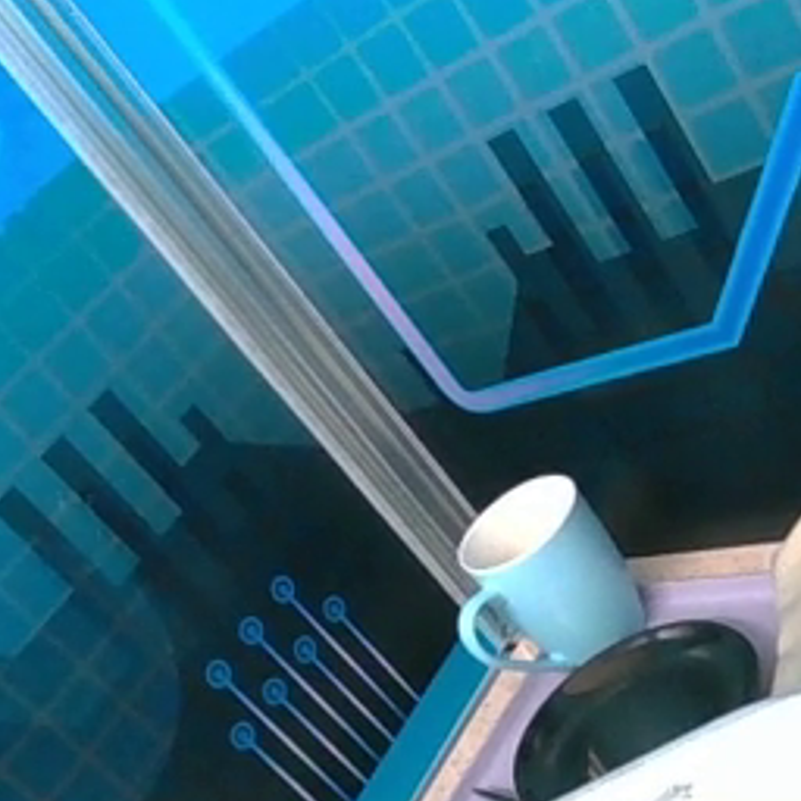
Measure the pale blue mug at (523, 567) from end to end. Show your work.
Physical size ≈ 10.9 cm
Edge pixels: (490, 508), (578, 664)
Size in the image = sqrt((578 - 490)^2 + (664 - 508)^2) = 179 px
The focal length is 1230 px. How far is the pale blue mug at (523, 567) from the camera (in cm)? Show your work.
Distance = focal length * physical size / size in the image = 1230 * 10.9 / 179 = 74.9 cm
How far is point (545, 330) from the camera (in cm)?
72.4
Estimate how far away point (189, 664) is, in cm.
76.3
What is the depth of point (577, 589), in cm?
71.7
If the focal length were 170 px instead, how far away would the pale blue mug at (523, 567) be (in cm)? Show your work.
Distance = focal length * physical size / size in the image = 170 * 10.9 / 179 = 10.4 cm
